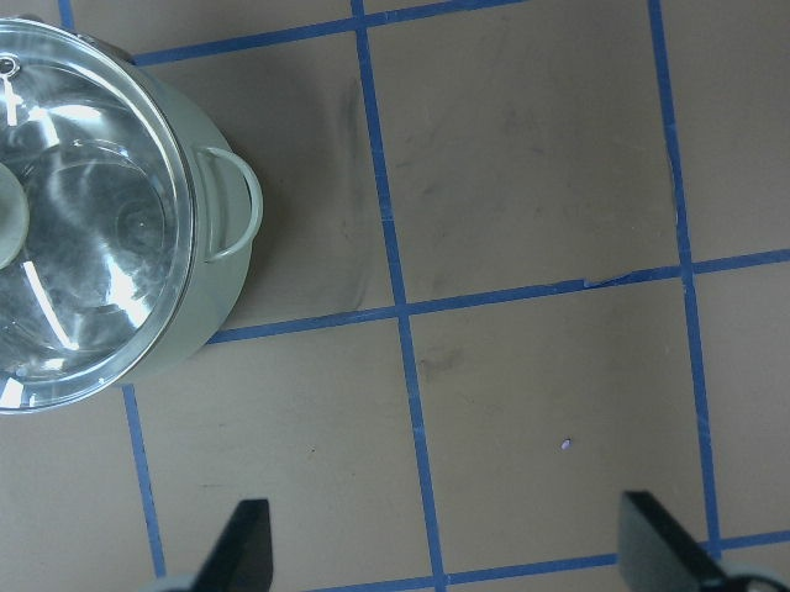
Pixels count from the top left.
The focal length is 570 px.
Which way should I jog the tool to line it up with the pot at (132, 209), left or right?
Left, no doubt.

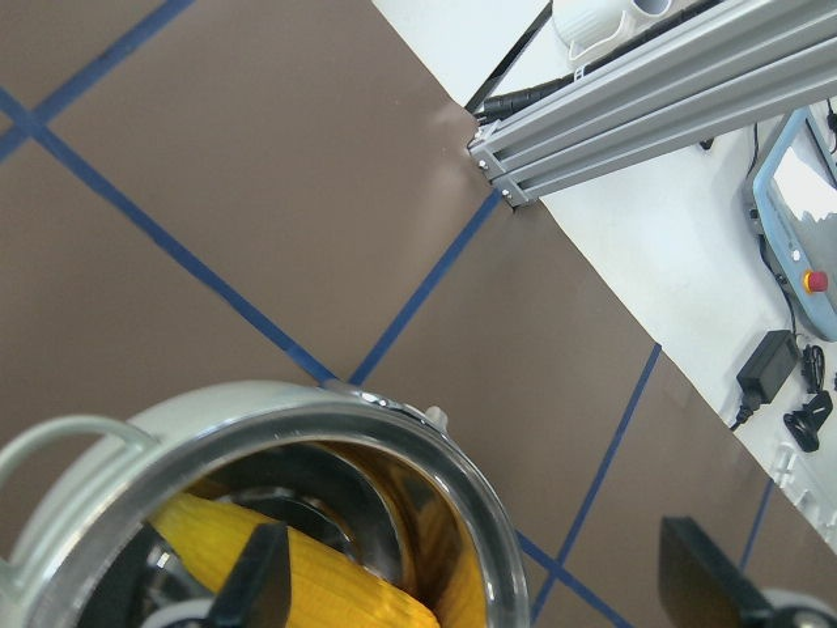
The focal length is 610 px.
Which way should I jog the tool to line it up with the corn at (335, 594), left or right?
Left, no doubt.

